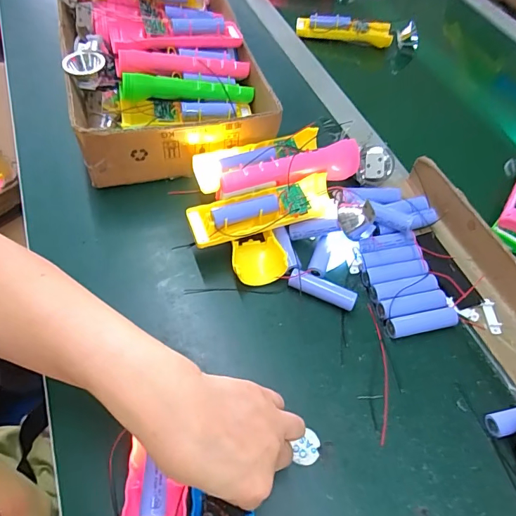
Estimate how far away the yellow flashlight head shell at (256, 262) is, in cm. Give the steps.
Edges: (232, 268), (286, 252)
Real span ≈ 5.5 cm
Apparent span = √((286 - 232)² + (268 - 252)²) = 56 px
Focal length ≈ 410 px
Depth = focal length × real span / apparent span = 410 × 5.5 / 56 = 40.3 cm
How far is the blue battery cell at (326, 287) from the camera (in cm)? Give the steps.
Edges: (289, 275), (355, 303)
Real span ≈ 6.9 cm
Apparent span = √((355 - 289)² + (303 - 275)²) = 72 px
Depth = focal length × real span / apparent span = 410 × 6.9 / 72 = 39.3 cm
